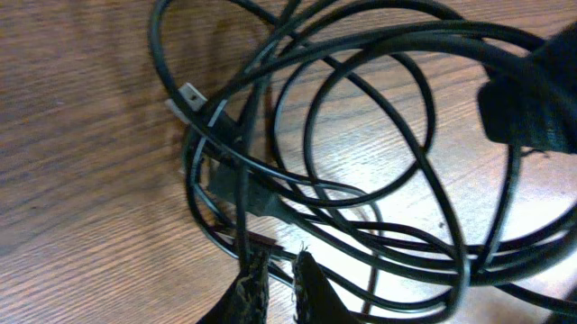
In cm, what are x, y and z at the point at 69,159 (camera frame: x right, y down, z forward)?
(-7.7, -0.1, 10.1)

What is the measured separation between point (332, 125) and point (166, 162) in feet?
0.270

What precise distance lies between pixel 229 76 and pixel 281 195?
0.181 ft

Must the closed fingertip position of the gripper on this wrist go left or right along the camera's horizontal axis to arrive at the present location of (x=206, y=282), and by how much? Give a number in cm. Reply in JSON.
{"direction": "left", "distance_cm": 3.7}

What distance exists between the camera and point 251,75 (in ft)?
0.330

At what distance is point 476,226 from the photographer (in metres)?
0.234

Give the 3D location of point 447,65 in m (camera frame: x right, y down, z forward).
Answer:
(0.103, -0.063, 0.189)

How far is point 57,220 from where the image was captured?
10.2 centimetres

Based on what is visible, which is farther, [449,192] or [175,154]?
[449,192]

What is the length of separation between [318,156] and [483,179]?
0.160 m

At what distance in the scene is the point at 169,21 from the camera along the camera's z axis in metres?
0.110

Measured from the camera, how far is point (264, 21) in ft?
0.417

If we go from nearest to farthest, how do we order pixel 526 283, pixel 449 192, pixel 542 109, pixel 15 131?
pixel 542 109 < pixel 15 131 < pixel 449 192 < pixel 526 283

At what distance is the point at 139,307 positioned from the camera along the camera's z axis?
119 mm

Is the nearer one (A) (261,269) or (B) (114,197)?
(A) (261,269)

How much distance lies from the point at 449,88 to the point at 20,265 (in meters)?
0.235

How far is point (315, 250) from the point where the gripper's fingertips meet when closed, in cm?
6.7

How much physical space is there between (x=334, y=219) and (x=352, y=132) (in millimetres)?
53

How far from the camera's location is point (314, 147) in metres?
0.149

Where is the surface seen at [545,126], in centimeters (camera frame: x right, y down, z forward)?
(6.1, -0.9, 6.9)

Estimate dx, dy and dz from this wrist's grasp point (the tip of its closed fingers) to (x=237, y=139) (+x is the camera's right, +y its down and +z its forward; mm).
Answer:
(-18, -43, 15)

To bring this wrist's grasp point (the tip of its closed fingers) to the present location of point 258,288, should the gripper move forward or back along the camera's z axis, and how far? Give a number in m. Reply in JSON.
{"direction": "back", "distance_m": 0.027}

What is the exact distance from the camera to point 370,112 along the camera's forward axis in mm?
164

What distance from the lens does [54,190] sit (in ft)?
0.330

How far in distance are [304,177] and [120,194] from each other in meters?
0.073

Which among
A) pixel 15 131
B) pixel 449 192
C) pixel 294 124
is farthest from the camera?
pixel 449 192

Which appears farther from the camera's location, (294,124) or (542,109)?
(294,124)
